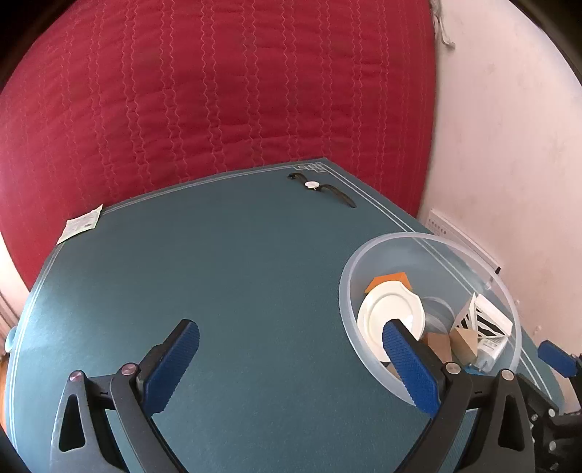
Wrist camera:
The camera is separated from the surface at (213,198) by 0.42 metres.
Of the surface at (258,255) and the surface at (433,313), the camera is farther from the surface at (258,255).
The Euclidean distance from the surface at (105,215) to the surface at (213,198) measures 0.30 metres.
Measured from the camera, the surface at (145,152) is 0.42 metres away.
Along the camera's viewing axis, the surface at (463,145) is 0.57 metres out.
Comparing the surface at (407,179) and the surface at (105,215), the smaller distance from the camera belongs to the surface at (105,215).
The actual distance between the surface at (463,145) and the surface at (433,313) is close to 0.76 metres.
